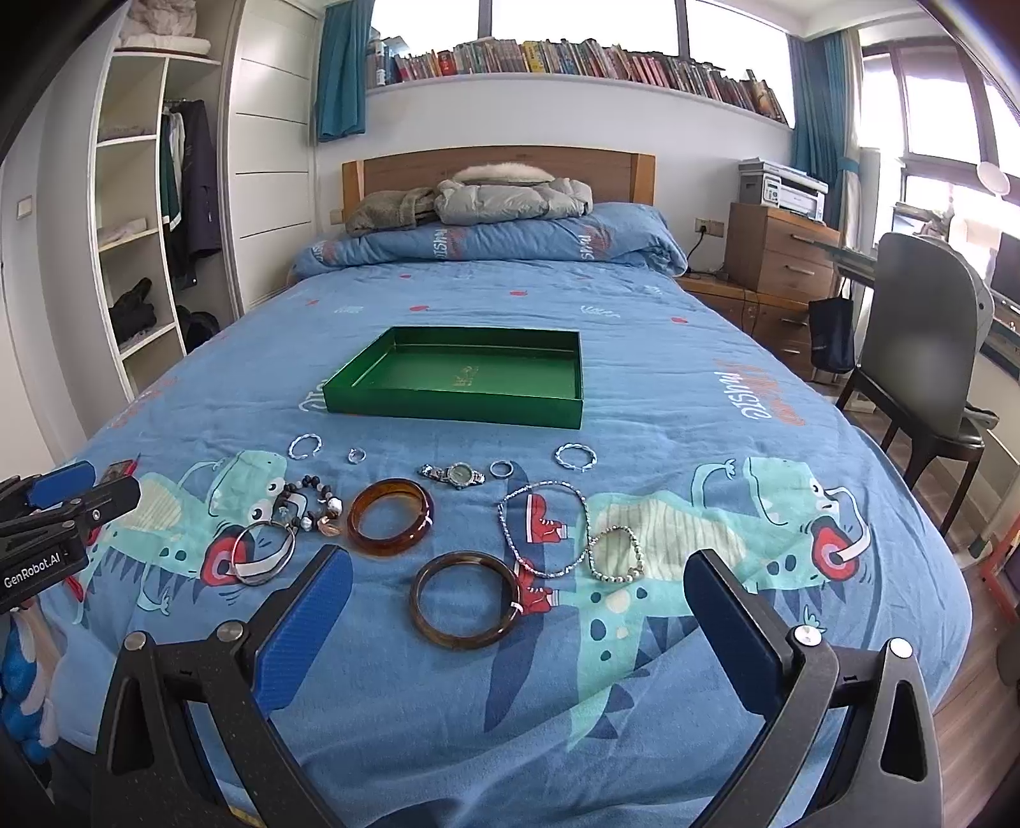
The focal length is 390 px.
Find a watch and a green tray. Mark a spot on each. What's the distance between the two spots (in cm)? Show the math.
Watch: pixel (458, 476), depth ≈ 34.1 cm
Green tray: pixel (479, 375), depth ≈ 51.1 cm
Offset in the image plane ≈ 11.4 cm
Depth offset = 51.1 - 34.1 = 17.0 cm
Straight-line distance = √(offset in the image plane² + depth offset²) = √(11.4² + 17.0²) = 20.5 cm
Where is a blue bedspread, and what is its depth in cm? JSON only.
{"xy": [604, 714], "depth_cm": 17.5}
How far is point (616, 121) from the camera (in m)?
1.428
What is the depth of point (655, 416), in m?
0.435
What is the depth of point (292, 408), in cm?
44.6
